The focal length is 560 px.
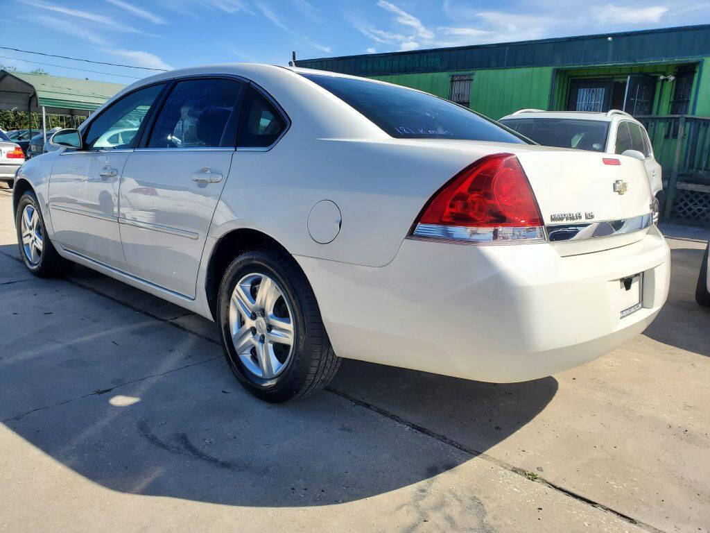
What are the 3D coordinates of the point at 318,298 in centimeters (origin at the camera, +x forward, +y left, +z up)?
(229, 15, -13)

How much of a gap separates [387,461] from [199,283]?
1360 mm

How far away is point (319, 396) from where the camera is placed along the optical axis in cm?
274

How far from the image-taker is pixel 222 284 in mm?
2770

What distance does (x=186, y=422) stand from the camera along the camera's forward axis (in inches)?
96.2

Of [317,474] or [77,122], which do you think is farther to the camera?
[77,122]

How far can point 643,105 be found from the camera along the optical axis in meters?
14.1

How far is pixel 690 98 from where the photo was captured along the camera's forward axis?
12930 mm

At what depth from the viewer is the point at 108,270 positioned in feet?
12.3

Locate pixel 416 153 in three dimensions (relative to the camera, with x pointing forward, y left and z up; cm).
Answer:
(209, -23, 42)

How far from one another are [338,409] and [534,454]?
89 cm

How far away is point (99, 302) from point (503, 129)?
10.0 ft

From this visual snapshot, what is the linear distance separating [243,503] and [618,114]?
670cm

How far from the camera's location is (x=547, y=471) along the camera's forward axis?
2.18 m

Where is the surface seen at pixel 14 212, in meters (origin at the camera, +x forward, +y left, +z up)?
(4.96, 3.02, 0.48)

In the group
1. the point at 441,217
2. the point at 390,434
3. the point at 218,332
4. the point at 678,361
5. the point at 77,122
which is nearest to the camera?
the point at 441,217

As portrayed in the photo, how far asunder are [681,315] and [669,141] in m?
8.77

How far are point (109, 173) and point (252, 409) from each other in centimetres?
189

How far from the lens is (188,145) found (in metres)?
3.06

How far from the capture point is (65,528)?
1797mm

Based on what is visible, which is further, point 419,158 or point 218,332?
point 218,332

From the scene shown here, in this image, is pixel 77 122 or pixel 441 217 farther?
pixel 77 122

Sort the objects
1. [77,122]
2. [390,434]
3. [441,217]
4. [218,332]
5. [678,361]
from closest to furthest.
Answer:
[441,217] < [390,434] < [218,332] < [678,361] < [77,122]
